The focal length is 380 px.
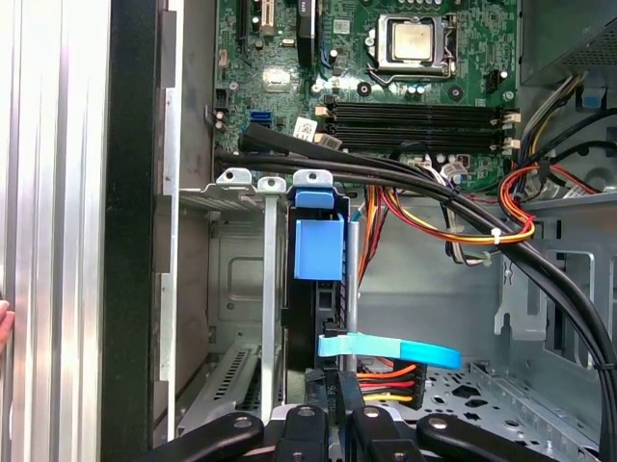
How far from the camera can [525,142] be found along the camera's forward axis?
0.301 m

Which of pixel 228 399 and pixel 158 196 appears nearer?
pixel 158 196

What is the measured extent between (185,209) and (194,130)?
0.169 feet

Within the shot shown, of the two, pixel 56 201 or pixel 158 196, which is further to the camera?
pixel 56 201

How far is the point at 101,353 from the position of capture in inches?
5.84

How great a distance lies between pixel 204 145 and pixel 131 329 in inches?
6.51

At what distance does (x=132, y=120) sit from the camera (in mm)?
148

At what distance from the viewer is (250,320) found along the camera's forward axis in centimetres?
31.7

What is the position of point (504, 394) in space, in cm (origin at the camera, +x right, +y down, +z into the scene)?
(13.6, 11.0, 26.3)

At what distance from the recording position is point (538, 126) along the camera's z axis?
0.983 ft

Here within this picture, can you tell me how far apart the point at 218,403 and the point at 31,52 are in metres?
0.328

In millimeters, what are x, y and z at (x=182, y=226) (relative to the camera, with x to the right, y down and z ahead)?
(-80, -6, 243)

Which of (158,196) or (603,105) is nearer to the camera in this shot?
(158,196)

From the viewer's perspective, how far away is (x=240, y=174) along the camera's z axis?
0.545 feet

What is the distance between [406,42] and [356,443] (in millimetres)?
297

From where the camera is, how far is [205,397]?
211 mm

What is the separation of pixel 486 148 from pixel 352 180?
0.448ft

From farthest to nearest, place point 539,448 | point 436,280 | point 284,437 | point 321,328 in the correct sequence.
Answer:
point 436,280, point 539,448, point 321,328, point 284,437

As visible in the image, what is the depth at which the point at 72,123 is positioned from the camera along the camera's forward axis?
318 millimetres

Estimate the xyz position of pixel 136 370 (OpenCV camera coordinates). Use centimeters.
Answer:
(-6.8, 5.3, 14.8)

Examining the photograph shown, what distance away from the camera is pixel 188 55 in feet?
0.766

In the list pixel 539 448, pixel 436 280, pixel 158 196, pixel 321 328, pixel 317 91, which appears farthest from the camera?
pixel 436 280

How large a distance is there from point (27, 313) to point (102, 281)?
9.21 inches
